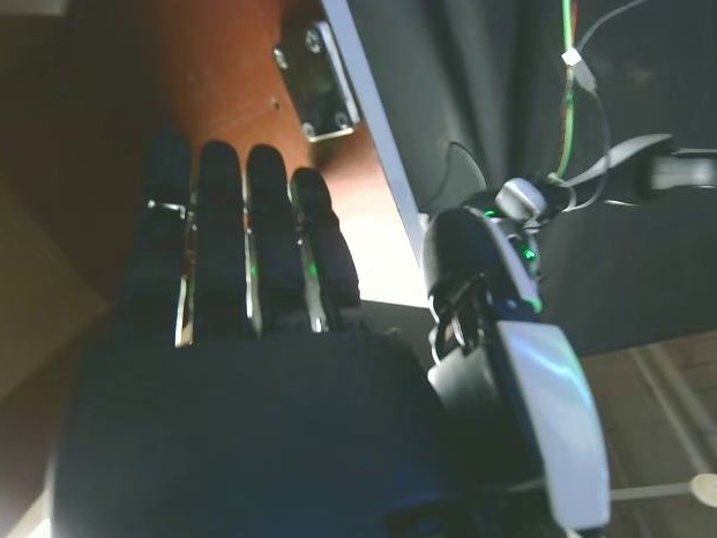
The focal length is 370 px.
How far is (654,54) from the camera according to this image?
27.44 inches

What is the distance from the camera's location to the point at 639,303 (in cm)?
94.6

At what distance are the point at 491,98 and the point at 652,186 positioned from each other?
0.367 m

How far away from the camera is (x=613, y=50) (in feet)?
2.287

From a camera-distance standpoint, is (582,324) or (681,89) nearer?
(681,89)

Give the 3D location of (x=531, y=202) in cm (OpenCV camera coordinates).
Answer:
(13.2, -5.1, 28.3)

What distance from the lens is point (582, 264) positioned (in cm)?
91.5

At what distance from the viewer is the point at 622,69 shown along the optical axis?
71.0cm

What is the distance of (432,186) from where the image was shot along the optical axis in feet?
2.832

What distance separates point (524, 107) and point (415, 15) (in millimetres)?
284

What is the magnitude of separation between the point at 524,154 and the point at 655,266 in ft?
1.529

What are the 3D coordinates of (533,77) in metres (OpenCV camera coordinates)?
(0.349, -0.381, 0.734)

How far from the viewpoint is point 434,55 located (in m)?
0.735

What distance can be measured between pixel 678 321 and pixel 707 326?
9.2cm

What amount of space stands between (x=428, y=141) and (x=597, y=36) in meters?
0.365

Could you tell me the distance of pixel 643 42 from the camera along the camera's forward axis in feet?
2.263

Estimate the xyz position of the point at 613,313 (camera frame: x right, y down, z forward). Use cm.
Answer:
(68.8, 11.9, 96.6)

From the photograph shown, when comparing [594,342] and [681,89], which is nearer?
[681,89]

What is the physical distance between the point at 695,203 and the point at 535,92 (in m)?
0.479

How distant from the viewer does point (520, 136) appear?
30.92 inches
